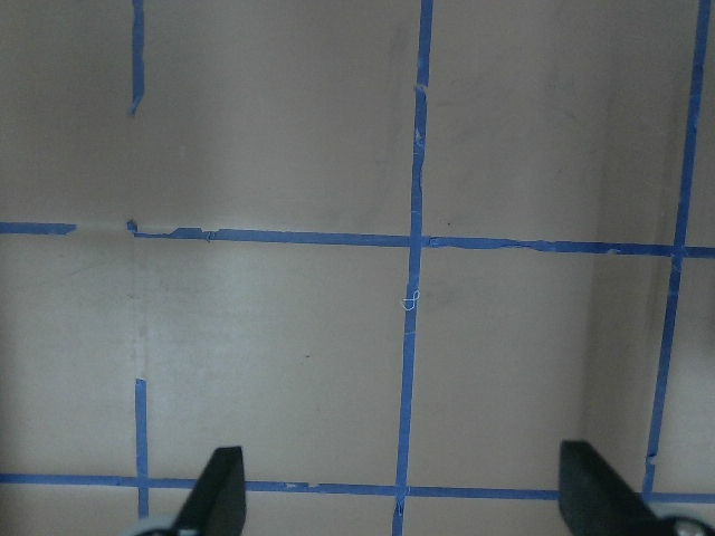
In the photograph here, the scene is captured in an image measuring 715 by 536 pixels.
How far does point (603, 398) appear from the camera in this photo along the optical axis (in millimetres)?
488

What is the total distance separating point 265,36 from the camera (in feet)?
1.449

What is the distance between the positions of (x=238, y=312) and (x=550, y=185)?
0.989 ft

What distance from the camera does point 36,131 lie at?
17.73 inches

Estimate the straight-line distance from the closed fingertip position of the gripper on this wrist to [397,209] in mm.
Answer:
322

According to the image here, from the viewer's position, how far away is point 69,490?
1.626 feet

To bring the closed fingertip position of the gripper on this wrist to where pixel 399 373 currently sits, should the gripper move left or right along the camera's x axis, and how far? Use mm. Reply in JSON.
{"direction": "right", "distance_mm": 25}

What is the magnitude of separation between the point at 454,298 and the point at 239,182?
0.218 metres

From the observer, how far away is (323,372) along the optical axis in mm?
482

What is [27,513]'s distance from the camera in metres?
0.498

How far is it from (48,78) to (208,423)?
1.104ft

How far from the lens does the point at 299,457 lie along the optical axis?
493 millimetres

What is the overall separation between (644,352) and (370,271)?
266mm

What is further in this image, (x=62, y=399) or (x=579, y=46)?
(x=62, y=399)

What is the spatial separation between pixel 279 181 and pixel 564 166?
0.825ft

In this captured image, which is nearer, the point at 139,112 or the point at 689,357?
the point at 139,112

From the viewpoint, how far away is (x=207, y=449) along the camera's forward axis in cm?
49.1

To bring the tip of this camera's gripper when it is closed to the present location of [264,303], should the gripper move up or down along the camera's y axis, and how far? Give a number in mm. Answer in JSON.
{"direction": "up", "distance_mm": 26}

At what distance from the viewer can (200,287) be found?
0.470 meters

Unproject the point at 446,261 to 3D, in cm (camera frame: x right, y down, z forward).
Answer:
(7.8, -0.6, 46.9)

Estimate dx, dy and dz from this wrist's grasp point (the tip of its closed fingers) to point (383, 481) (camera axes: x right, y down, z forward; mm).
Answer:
(11, 147, 337)

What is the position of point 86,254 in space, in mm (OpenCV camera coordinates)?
(-245, -13, 465)

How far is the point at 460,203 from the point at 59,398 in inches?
16.18

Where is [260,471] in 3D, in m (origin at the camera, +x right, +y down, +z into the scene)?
(-0.094, 0.194, 0.495)
